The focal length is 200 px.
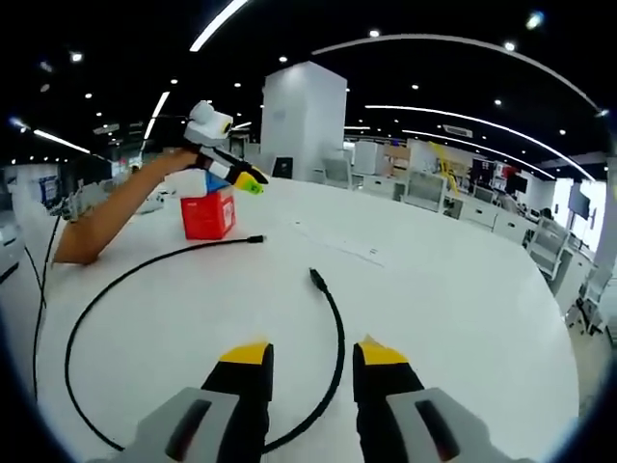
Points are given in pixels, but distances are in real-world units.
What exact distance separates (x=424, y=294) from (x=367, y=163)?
2.20 meters

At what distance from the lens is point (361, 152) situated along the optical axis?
2.16 metres

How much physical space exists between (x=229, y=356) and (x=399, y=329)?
177 mm

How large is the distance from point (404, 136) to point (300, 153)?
159.79 inches

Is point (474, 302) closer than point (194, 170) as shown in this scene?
Yes

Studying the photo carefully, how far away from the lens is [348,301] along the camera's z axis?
0.23 meters

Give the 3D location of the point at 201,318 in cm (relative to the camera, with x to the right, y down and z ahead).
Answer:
(-11.8, 8.1, 18.7)

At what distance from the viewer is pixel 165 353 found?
13.6 centimetres

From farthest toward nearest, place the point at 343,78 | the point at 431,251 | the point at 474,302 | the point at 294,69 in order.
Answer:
the point at 343,78, the point at 294,69, the point at 431,251, the point at 474,302

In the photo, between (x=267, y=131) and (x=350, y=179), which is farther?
(x=267, y=131)

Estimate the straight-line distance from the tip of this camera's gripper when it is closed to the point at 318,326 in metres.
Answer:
0.07

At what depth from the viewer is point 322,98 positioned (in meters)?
2.46

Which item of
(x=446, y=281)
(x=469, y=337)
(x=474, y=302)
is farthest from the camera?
(x=446, y=281)

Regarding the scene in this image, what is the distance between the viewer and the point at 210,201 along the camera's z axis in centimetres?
33.4

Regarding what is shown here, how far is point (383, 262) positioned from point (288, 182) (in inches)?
34.69

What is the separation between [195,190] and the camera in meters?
0.31

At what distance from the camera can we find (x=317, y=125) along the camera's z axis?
257.6 centimetres

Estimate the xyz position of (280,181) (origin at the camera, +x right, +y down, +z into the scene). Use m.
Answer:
(-0.171, -0.344, 1.095)

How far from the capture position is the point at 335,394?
127 millimetres

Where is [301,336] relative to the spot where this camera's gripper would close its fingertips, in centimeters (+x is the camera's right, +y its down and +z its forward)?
(-2.0, 3.4, 5.6)

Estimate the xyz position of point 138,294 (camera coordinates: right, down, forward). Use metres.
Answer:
(-0.233, 0.069, 0.197)

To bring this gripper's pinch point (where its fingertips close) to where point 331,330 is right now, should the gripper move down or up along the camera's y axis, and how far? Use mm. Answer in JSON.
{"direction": "down", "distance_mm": 32}

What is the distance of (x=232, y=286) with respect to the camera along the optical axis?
244mm

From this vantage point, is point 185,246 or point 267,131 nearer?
point 185,246

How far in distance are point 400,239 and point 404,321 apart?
10.24 inches

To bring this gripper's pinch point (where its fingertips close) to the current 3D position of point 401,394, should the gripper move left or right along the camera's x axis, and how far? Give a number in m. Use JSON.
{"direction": "right", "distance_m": 0.023}

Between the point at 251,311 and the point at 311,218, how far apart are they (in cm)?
33.9
